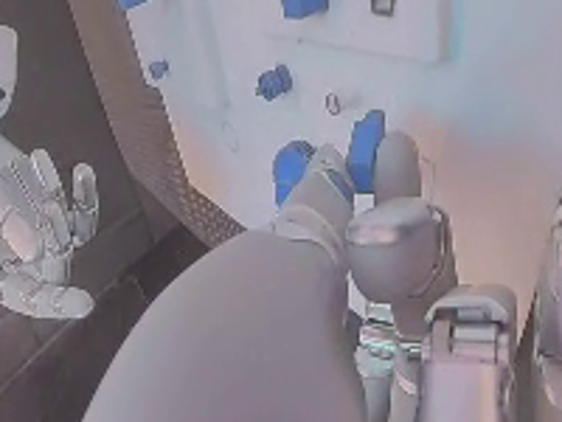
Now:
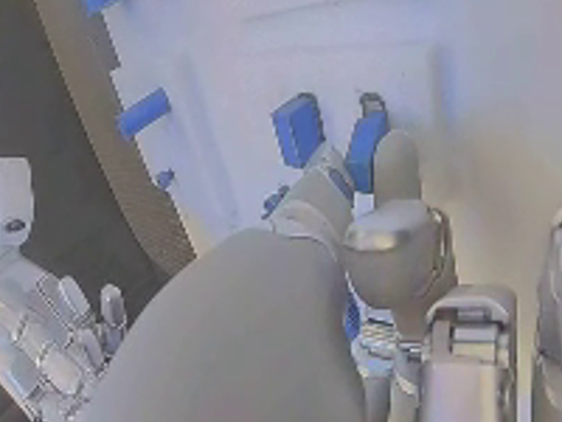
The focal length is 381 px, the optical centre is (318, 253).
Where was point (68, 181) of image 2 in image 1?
[60, 99]
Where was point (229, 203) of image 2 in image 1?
[221, 94]
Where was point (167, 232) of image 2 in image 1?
[155, 139]
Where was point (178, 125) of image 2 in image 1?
[177, 4]
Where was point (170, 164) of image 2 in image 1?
[164, 53]
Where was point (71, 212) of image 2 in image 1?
[60, 131]
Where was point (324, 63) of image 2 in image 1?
out of view
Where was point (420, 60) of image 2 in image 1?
out of view
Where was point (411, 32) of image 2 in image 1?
out of view
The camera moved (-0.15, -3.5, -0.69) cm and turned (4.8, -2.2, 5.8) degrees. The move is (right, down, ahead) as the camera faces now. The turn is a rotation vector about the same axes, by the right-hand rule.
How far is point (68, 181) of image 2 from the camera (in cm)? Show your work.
In image 1: (60, 99)
Lens distortion: too large to triangulate
Estimated depth ≈ 111.9 cm
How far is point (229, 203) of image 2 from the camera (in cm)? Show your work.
In image 1: (221, 94)
Lens distortion: too large to triangulate
Estimated depth ≈ 27.6 cm
